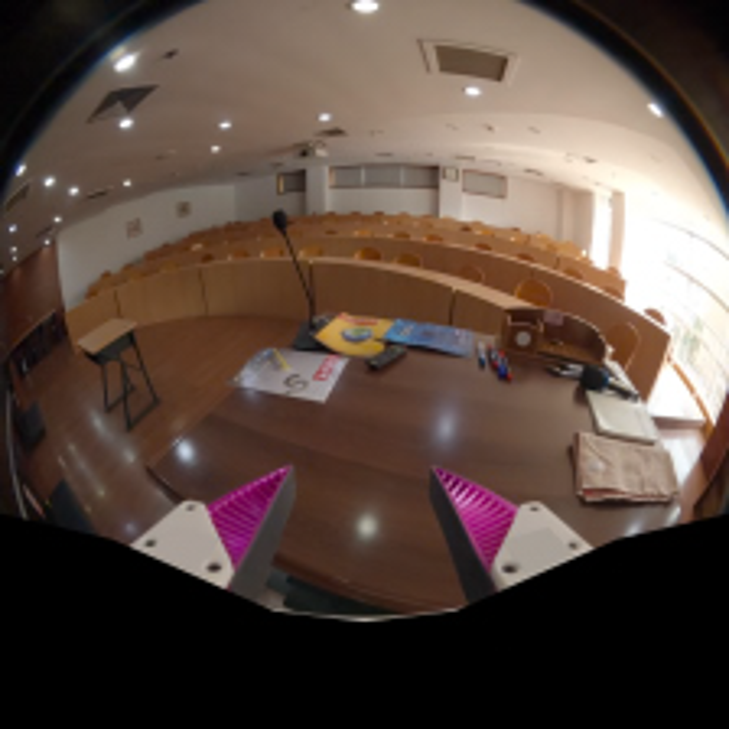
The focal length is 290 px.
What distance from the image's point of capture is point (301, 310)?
3333 mm

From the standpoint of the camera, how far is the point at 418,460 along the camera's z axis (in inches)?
19.33

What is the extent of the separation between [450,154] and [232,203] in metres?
6.196

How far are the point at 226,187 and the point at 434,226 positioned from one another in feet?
19.654

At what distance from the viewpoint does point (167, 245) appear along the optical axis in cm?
485.3

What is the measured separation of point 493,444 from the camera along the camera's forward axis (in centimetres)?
51.6

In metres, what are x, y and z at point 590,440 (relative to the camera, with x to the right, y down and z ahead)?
(0.497, 0.171, 0.457)

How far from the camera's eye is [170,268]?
356.6 cm

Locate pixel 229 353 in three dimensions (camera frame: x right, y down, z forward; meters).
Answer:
(-1.404, -0.107, 2.725)

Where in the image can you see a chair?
[125,366]

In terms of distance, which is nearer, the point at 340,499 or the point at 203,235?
the point at 340,499

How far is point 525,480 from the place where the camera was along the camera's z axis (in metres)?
0.427

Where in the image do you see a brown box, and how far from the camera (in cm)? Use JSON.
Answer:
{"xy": [554, 333], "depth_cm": 83.3}

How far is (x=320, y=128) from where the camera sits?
8.436 ft

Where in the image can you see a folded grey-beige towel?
(623,467)

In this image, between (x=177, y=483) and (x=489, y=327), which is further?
(x=489, y=327)

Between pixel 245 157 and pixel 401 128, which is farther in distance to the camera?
pixel 245 157

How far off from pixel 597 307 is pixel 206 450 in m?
3.113

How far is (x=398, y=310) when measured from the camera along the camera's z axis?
262.4cm

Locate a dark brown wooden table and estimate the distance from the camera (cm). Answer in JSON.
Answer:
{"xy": [366, 440], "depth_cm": 53.7}

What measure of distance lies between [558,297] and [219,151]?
15.366 feet
